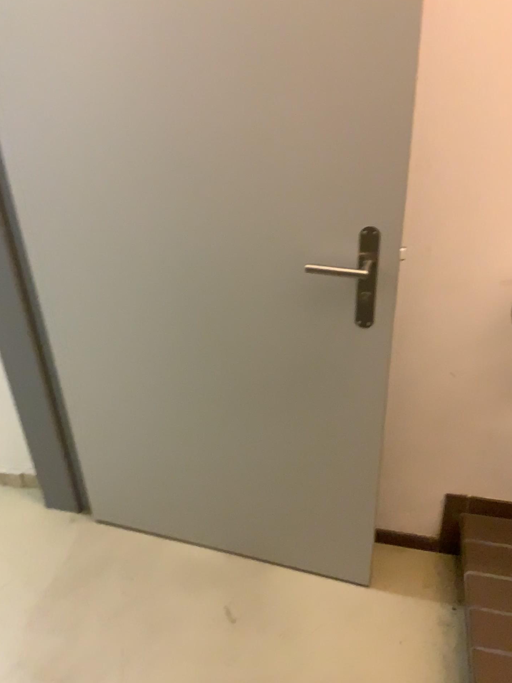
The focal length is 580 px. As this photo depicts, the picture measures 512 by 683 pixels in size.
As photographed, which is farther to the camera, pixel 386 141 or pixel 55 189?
pixel 55 189

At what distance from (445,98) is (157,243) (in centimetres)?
69

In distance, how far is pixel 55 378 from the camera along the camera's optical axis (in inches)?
67.1

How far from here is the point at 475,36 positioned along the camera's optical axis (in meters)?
1.10

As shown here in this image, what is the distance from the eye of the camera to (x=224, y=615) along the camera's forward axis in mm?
1634

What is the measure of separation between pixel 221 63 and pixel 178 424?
0.93 m

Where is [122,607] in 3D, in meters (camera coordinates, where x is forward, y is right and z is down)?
(1.67, -0.38, 0.76)

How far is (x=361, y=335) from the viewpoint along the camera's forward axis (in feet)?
4.25

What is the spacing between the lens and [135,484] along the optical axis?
1804mm

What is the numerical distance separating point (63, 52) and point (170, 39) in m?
0.25

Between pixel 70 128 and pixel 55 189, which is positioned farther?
pixel 55 189

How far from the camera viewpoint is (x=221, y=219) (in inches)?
49.0

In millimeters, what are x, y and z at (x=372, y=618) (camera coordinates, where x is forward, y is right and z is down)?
(1608, 323, 766)

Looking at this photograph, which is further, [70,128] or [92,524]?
[92,524]

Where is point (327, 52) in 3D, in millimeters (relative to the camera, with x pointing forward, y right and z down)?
(1031, 128, -519)

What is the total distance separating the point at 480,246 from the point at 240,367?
2.07ft

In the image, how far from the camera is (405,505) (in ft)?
5.75

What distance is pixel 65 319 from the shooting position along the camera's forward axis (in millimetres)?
1575

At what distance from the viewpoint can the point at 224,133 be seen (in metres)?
1.15

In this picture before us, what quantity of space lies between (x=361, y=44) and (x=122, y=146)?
54 cm

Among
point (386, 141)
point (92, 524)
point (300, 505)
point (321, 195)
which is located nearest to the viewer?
point (386, 141)

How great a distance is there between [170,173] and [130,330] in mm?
451

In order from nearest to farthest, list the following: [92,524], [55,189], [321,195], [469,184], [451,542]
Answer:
[321,195]
[469,184]
[55,189]
[451,542]
[92,524]
